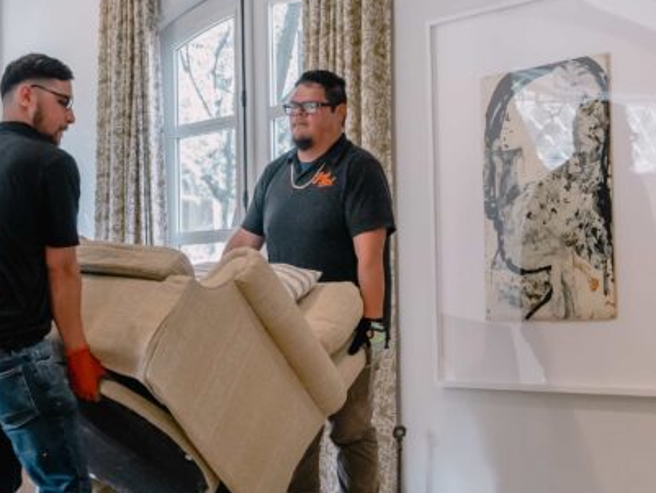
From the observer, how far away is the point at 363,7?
533cm

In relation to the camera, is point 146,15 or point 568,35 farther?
point 146,15

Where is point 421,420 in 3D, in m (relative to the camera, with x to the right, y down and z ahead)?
(0.37, 0.68, 5.17)

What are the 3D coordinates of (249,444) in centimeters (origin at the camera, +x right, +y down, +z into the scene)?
(-21, 53, 345)

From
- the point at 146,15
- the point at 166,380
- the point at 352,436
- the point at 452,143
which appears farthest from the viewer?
the point at 146,15

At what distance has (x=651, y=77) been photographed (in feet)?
14.4

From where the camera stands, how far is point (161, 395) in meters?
3.19

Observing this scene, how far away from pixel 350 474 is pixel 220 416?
109cm

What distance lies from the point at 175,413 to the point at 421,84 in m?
2.36

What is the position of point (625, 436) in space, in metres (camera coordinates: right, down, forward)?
(1.00, 0.64, 4.47)

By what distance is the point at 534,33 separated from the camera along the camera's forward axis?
4783 mm

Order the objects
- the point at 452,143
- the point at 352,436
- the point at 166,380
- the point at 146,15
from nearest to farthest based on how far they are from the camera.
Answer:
the point at 166,380
the point at 352,436
the point at 452,143
the point at 146,15

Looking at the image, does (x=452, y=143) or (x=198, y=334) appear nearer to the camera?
(x=198, y=334)

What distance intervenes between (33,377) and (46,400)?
66 mm

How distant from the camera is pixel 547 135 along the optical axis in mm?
4705

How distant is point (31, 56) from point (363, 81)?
2101 millimetres

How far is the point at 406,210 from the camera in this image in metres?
5.25

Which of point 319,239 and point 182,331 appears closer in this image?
point 182,331

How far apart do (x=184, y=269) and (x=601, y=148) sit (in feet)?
5.94

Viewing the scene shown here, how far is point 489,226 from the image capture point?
489 centimetres

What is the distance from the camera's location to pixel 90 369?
320 centimetres

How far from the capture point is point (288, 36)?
5.99m

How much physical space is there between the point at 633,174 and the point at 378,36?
4.38 feet
